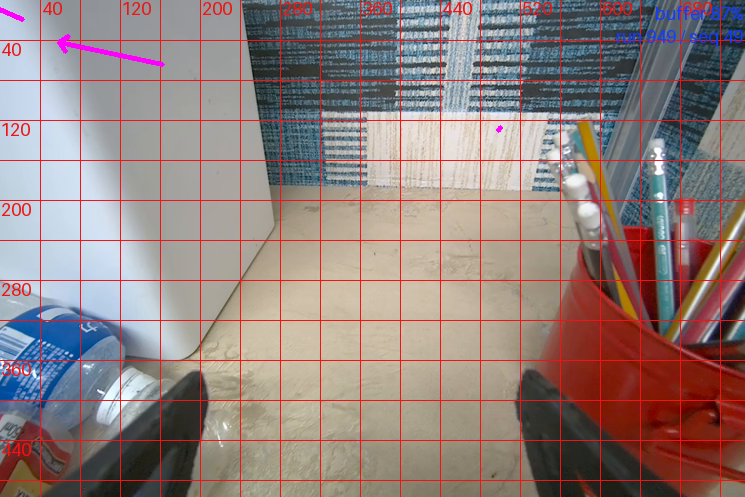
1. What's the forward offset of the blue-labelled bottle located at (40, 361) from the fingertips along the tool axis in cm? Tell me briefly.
Something like 7.0 centimetres.
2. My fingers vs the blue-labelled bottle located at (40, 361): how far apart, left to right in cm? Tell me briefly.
Something like 18.7 centimetres to the left.
